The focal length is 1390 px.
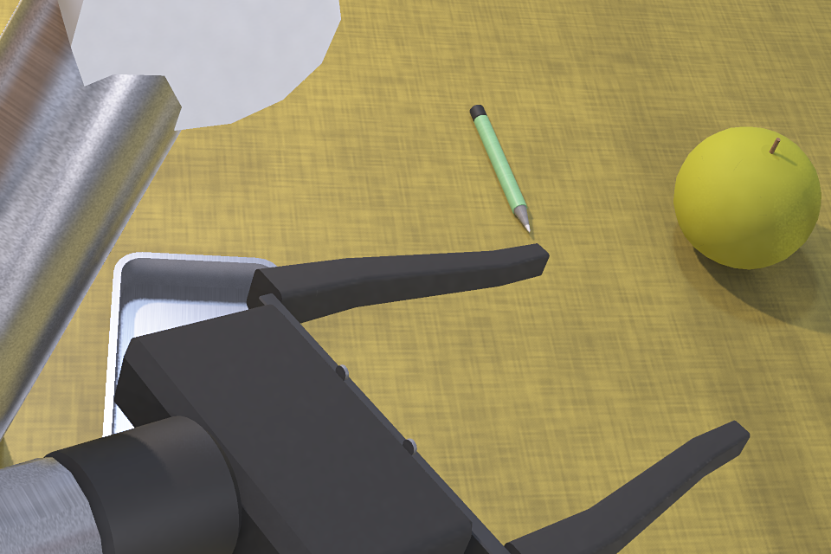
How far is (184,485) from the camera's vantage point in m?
0.354

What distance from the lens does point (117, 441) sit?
1.174 ft

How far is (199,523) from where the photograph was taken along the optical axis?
0.355 m

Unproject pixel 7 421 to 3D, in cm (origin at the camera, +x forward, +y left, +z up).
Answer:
(30.2, 8.9, -3.1)

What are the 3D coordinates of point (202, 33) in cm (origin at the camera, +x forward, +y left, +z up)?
(27.2, 4.2, 4.8)

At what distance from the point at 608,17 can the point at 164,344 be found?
0.601 meters

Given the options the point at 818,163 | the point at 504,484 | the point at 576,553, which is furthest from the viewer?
the point at 818,163

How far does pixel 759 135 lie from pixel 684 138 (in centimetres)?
10.1

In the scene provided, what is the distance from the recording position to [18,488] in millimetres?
334

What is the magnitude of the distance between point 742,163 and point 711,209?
3.0 centimetres

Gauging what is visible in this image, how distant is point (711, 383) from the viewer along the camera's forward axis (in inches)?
29.66

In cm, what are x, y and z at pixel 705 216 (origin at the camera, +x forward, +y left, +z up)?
(76.7, -16.0, 3.3)

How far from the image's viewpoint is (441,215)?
0.795 metres

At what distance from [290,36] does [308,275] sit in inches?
7.30

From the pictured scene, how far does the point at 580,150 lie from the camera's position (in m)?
0.849

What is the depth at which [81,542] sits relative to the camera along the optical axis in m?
0.334

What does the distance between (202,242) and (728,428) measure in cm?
36.7

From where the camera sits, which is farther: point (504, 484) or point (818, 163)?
point (818, 163)

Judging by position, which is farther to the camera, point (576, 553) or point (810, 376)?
point (810, 376)

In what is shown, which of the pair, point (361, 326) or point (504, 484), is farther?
point (361, 326)

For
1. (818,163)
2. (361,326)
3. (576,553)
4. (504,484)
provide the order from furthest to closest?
(818,163) → (361,326) → (504,484) → (576,553)

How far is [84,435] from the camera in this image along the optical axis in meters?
0.664

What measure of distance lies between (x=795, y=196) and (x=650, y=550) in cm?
21.4
